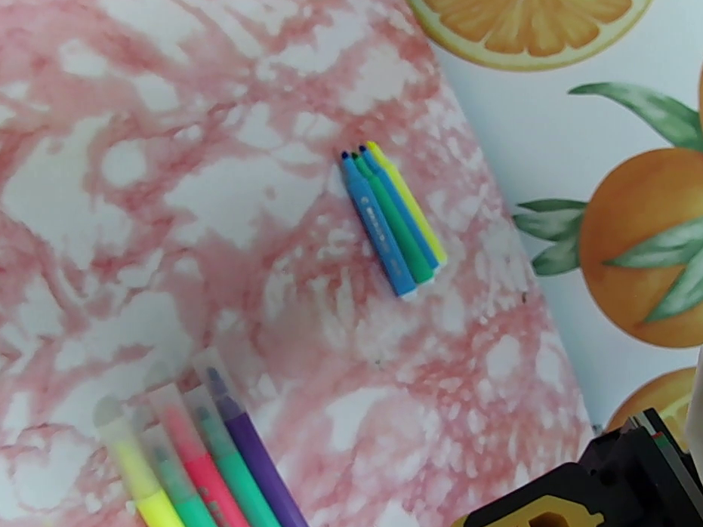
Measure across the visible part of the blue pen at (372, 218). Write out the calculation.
Actual size ≈ 11.8 cm
Edges: (342, 153), (408, 294)
Size in the image = √((408 − 342)² + (294 − 153)²) = 156 px
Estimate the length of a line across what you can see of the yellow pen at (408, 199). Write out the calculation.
Actual size ≈ 11.8 cm
Edges: (372, 141), (446, 261)
Size in the image = √((446 − 372)² + (261 − 141)²) = 141 px
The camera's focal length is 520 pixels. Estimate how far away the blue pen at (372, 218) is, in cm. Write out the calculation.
Distance = focal length × actual size ÷ size in the image = 520 × 11.8 ÷ 156 = 39.3 cm
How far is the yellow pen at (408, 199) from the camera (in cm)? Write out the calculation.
Distance = focal length × actual size ÷ size in the image = 520 × 11.8 ÷ 141 = 43.5 cm
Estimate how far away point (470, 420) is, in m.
0.422
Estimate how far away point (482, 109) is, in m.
0.647
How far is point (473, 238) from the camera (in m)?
0.529
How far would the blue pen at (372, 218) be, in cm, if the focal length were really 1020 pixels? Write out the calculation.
Distance = focal length × actual size ÷ size in the image = 1020 × 11.8 ÷ 156 = 77.2 cm
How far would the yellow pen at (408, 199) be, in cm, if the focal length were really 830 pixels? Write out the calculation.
Distance = focal length × actual size ÷ size in the image = 830 × 11.8 ÷ 141 = 69.5 cm
